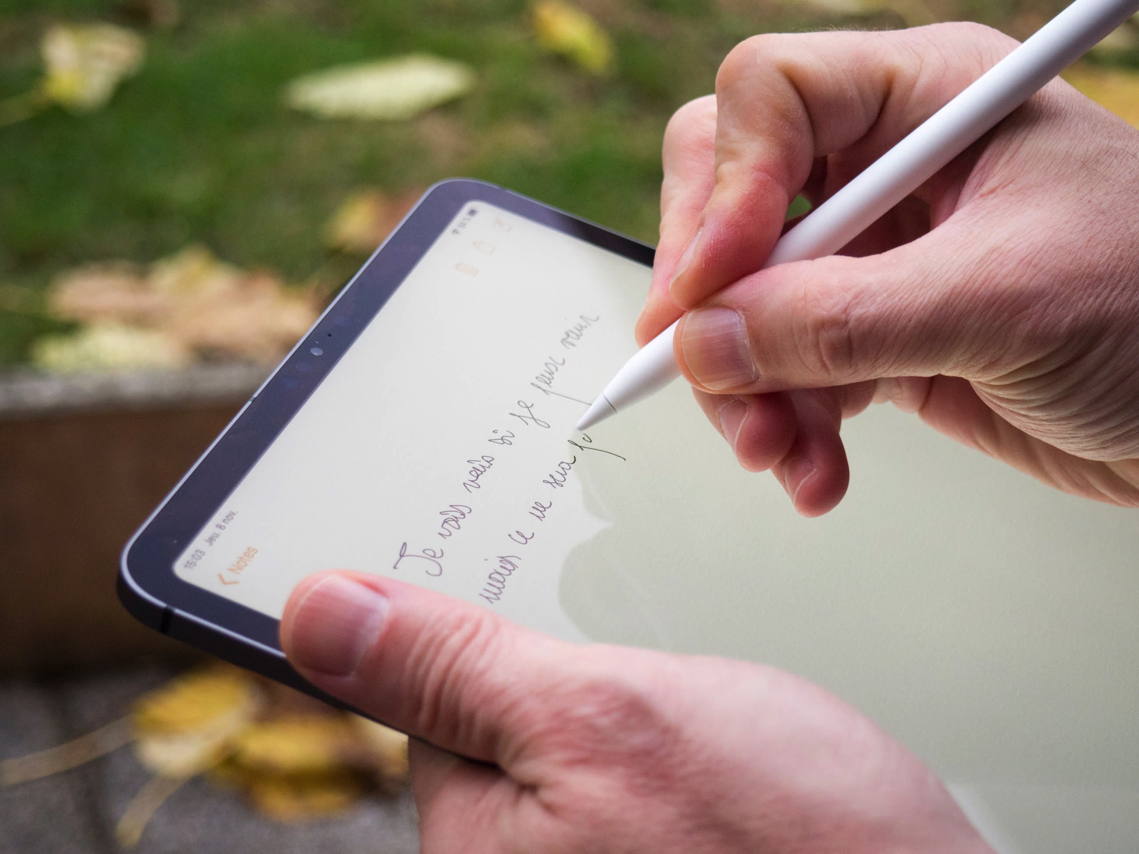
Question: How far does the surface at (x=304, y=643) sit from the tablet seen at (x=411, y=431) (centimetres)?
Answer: 5.8 cm.

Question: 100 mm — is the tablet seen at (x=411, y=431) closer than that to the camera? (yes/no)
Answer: No.

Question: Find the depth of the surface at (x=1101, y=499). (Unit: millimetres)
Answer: 333 mm.

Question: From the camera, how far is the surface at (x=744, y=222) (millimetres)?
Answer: 297 mm.

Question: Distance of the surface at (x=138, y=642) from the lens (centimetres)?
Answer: 42.2 cm.

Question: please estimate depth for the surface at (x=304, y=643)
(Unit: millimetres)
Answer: 259 mm.

